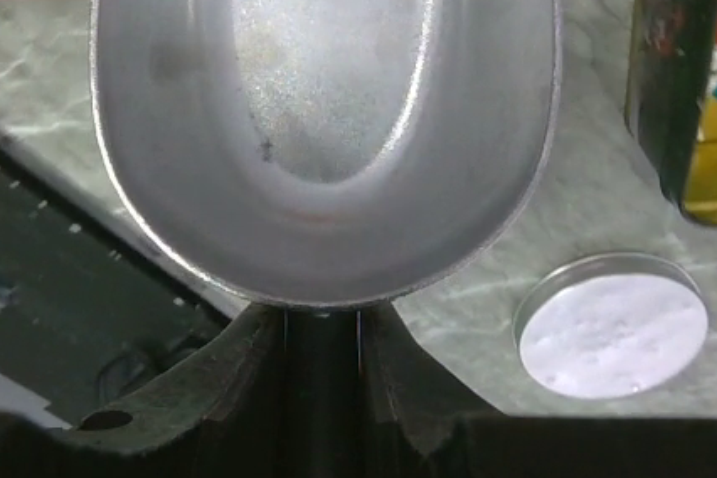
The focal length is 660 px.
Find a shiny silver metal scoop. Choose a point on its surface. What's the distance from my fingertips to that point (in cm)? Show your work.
Where the fingertips would meet: at (324, 302), depth ≈ 14.9 cm
Shiny silver metal scoop: at (322, 39), depth ≈ 13.0 cm
Forward = object depth - fingertip depth = 13.0 - 14.9 = -1.9 cm
Right of the fingertips ≈ 0.0 cm
Down from the fingertips ≈ -5.4 cm
Straight-line distance = sqrt(forward^2 + right^2 + down^2) = sqrt((-1.9)^2 + 0.0^2 + (-5.4)^2) = 5.7 cm
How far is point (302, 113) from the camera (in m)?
0.132
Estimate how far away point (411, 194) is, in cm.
12.9
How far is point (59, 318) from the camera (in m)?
0.320
